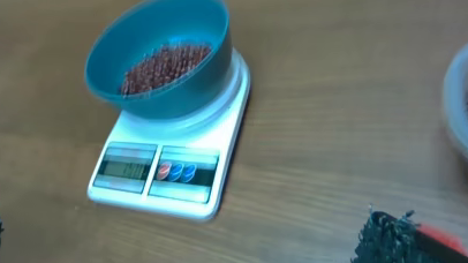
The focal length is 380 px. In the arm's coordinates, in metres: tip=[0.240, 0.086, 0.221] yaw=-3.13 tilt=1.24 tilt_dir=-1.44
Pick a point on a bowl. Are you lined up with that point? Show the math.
Bowl: at (181, 17)
Spot straight below the gripper: below the picture
Offset right in the picture ≈ -0.058 m
Offset up in the picture ≈ 0.349 m
Picture right, in the arm's axes = (cos(yaw), sin(yaw)) = (cos(-3.13), sin(-3.13)) = (-1.000, -0.012)
Picture up, in the arm's axes = (-sin(yaw), cos(yaw)) = (0.012, -1.000)
Move = offset right · picture right + offset up · picture up = -0.058 · (-1.000, -0.012) + 0.349 · (0.012, -1.000) = (0.062, -0.348) m
Target = tip + move = (0.240, 0.086) + (0.062, -0.348) = (0.302, -0.262) m
Length of the move = √(0.062² + (-0.348)²) = 0.353 m
Lined up (within 0.02 m)? 0.353 ≥ 0.02, so no
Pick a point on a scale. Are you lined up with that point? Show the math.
Scale: at (166, 156)
Spot straight below the gripper: below the picture
Offset right in the picture ≈ -0.096 m
Offset up in the picture ≈ 0.192 m
Picture right, in the arm's axes = (cos(yaw), sin(yaw)) = (cos(-3.13), sin(-3.13)) = (-1.000, -0.012)
Picture up, in the arm's axes = (-sin(yaw), cos(yaw)) = (0.012, -1.000)
Move = offset right · picture right + offset up · picture up = -0.096 · (-1.000, -0.012) + 0.192 · (0.012, -1.000) = (0.098, -0.191) m
Target = tip + move = (0.240, 0.086) + (0.098, -0.191) = (0.338, -0.105) m
Length of the move = √(0.098² + (-0.191)²) = 0.215 m
Lined up (within 0.02 m)? 0.215 ≥ 0.02, so no
